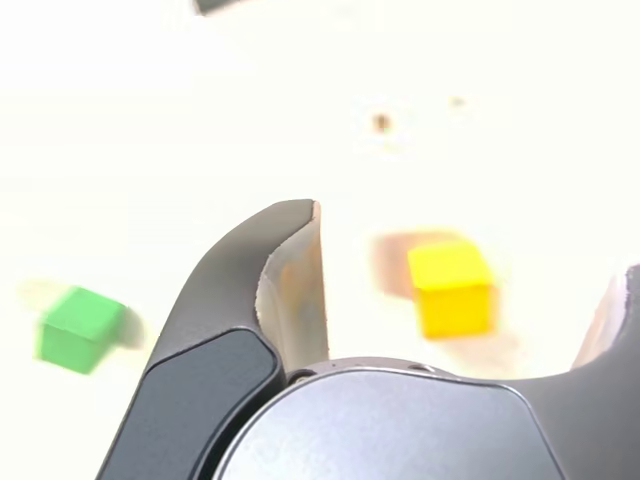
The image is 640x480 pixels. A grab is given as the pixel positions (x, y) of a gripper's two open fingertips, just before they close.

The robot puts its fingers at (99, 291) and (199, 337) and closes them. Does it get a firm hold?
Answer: No

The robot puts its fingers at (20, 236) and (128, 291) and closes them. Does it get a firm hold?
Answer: No

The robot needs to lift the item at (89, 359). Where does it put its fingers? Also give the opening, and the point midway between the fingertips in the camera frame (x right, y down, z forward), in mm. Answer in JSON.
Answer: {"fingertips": [[55, 272], [130, 359]], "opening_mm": 87, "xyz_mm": [-165, 58, 288]}

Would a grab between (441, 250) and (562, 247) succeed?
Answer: No

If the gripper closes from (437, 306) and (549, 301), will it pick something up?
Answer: No

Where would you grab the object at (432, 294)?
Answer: [[393, 287], [500, 274]]

